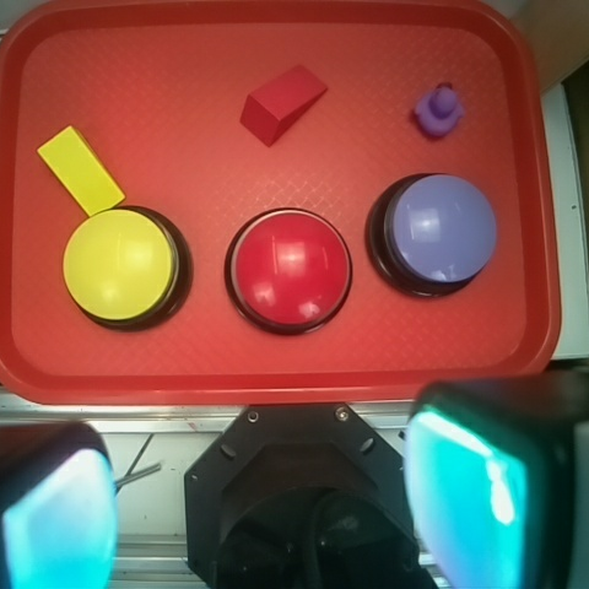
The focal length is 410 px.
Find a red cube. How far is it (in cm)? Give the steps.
Pixel: (282, 103)
Opposite edges: (264, 85), (297, 118)
Span in pixels = sqrt((297 - 264)^2 + (118 - 85)^2) = 47 px
Actual span ≈ 3.2 cm
Depth = focal length * actual span / span in pixels = 410 * 3.2 / 47 = 27.9 cm
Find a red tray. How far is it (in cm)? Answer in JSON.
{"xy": [16, 333], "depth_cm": 28.4}
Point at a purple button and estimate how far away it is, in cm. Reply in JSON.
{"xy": [432, 232], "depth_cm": 25.5}
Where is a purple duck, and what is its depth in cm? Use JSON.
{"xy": [441, 109], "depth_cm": 27.6}
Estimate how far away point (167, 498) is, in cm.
28.2
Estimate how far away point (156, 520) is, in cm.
28.1
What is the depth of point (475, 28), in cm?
30.0
